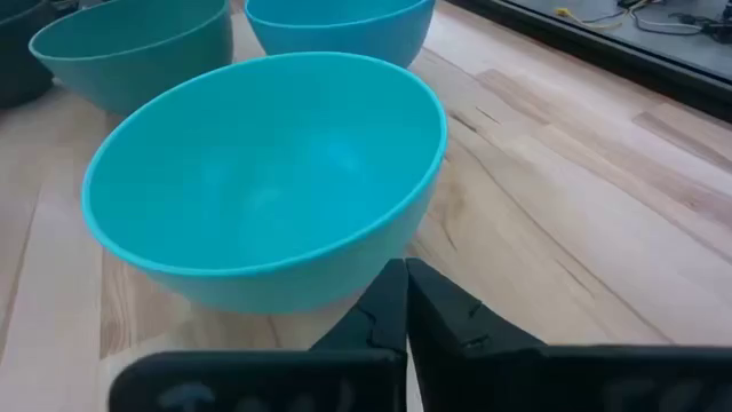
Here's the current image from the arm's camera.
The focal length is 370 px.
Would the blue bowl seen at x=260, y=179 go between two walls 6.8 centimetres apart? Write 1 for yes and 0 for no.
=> 0
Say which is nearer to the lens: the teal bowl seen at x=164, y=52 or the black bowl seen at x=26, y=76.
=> The teal bowl
